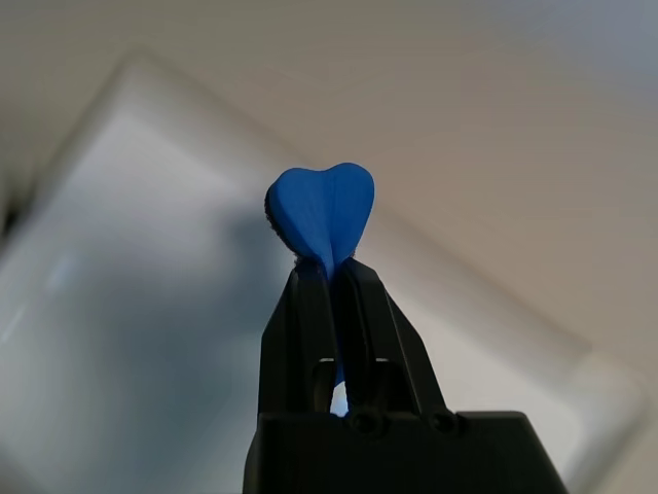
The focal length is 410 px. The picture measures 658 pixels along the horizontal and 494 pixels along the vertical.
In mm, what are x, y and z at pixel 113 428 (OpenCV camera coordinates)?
(-104, 90, 198)

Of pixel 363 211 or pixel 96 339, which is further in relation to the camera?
pixel 96 339

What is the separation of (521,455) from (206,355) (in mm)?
165

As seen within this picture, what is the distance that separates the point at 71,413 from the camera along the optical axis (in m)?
0.198

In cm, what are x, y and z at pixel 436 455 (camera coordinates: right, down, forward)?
(1.7, 3.1, 6.1)

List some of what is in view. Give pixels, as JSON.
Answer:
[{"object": "eraser", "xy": [320, 211]}]

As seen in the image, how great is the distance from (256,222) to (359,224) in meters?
0.083

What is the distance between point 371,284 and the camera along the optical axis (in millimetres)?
109

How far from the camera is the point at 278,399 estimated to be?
0.251ft

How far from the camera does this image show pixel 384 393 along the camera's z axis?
88 millimetres

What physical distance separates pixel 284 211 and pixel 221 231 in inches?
3.32

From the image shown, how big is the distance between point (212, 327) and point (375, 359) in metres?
0.133

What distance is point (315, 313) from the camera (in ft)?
0.308

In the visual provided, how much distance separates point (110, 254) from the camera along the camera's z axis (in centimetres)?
20.1

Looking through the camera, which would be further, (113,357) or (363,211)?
(113,357)

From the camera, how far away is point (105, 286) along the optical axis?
0.659 feet

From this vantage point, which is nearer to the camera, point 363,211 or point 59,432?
point 363,211

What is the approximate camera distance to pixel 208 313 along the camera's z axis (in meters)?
0.200
